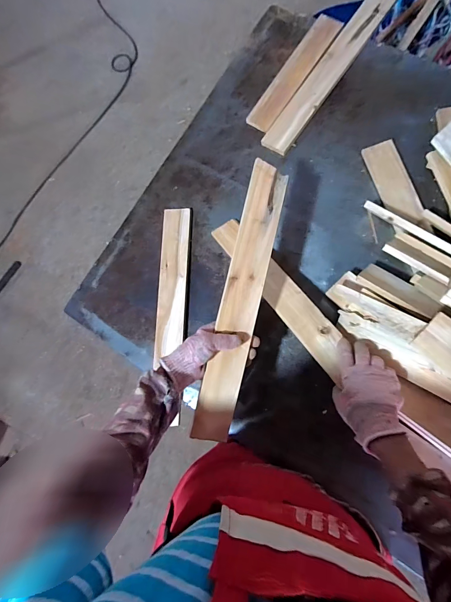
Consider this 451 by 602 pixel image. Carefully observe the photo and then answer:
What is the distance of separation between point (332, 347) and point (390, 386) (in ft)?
0.385

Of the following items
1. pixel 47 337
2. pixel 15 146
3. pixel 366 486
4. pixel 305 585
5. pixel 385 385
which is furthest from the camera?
pixel 15 146

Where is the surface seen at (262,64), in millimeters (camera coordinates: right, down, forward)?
(99, -620, 824)

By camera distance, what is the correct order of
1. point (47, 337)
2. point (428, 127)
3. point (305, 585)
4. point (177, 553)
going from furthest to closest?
point (47, 337), point (428, 127), point (177, 553), point (305, 585)

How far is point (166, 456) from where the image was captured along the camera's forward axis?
137.4 cm

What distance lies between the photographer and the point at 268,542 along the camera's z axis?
24.9 centimetres

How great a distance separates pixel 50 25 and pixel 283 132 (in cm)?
167.7

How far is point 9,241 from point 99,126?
74.3 centimetres

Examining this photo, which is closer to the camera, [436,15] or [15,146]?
[436,15]

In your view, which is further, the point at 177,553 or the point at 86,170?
the point at 86,170

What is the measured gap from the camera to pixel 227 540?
0.244m

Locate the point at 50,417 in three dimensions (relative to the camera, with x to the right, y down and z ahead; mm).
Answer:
(-806, 541, 1477)

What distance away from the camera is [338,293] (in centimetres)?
61.2

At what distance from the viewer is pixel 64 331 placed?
156.1 cm

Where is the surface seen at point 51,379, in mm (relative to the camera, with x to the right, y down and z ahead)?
(-817, 372, 1506)

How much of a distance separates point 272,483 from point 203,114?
0.849 meters

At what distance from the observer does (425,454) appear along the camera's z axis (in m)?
0.509

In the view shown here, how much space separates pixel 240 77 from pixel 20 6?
165.5cm

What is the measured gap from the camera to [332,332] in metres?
0.585

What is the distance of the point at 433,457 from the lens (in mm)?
503

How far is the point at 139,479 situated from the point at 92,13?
7.135ft

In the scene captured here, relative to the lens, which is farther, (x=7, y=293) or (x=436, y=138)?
(x=7, y=293)

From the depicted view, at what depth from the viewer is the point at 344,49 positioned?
75.8cm
